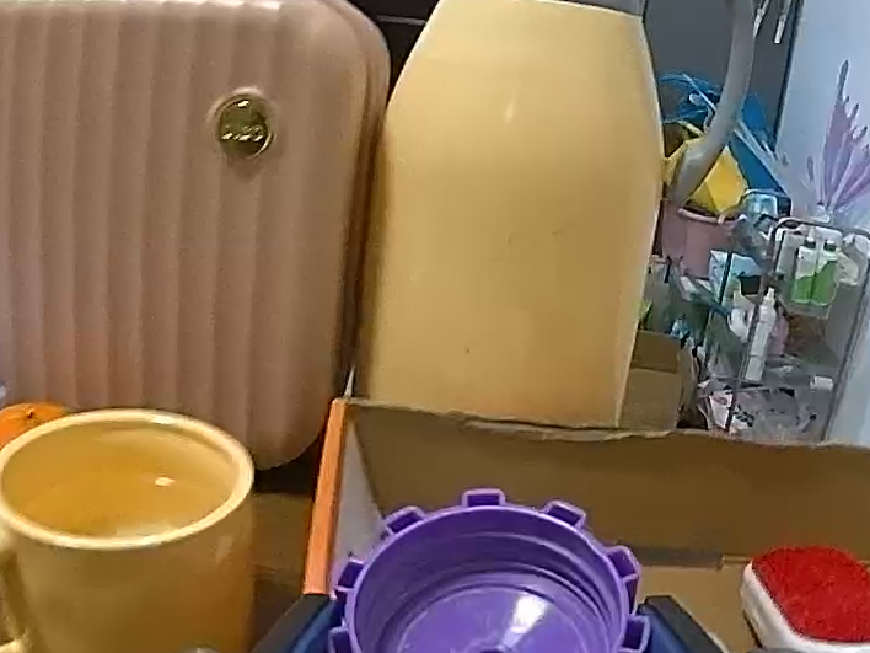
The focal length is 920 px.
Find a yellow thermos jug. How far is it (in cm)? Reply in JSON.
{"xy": [519, 172], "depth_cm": 39.2}
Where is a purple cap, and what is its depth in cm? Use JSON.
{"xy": [492, 622], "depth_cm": 15.6}
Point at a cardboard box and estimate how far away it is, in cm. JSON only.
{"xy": [696, 501], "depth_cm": 43.3}
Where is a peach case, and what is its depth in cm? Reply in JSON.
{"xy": [35, 212], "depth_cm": 39.1}
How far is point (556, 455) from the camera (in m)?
0.416
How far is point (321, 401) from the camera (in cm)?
44.0
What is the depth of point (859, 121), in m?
2.115
